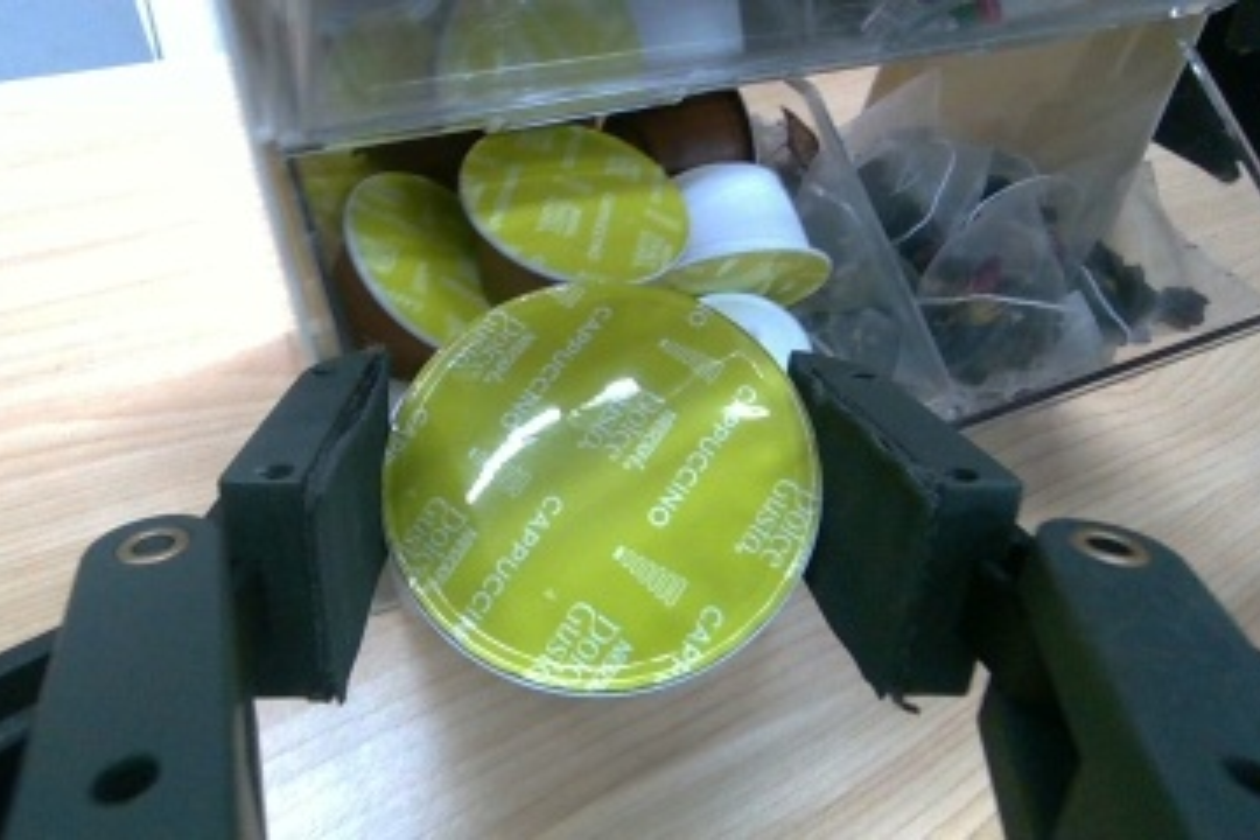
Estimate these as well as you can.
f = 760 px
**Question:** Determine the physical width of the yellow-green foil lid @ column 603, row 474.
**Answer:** Approximately 4.8 cm.

